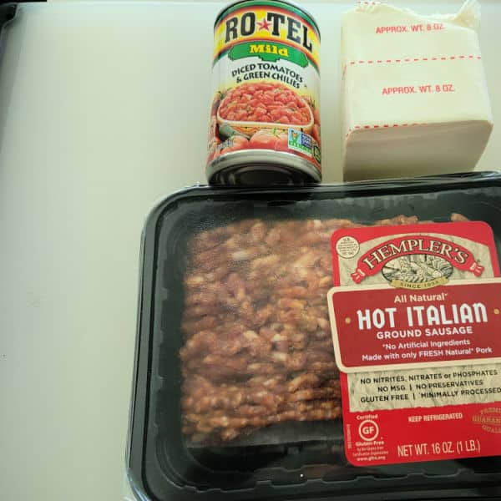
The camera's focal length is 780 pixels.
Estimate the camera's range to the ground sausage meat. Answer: approximately 43.1 cm
